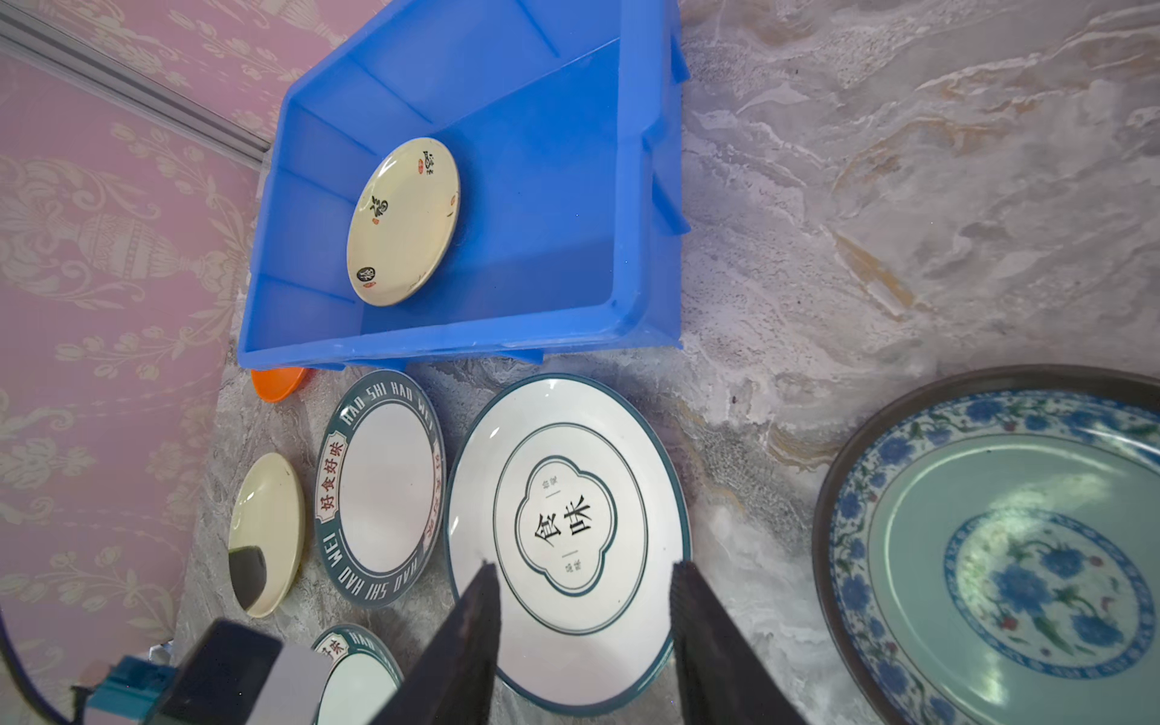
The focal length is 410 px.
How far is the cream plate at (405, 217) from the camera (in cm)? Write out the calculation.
True span ≈ 15.2 cm
Edges: (371, 304), (436, 140)
Apparent span = sqrt((436 - 371)^2 + (304 - 140)^2) = 176 px
Distance from the camera = focal length * true span / apparent span = 410 * 15.2 / 176 = 35.4 cm
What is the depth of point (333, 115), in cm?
38.6
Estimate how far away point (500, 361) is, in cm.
31.7
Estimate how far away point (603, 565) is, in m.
0.241
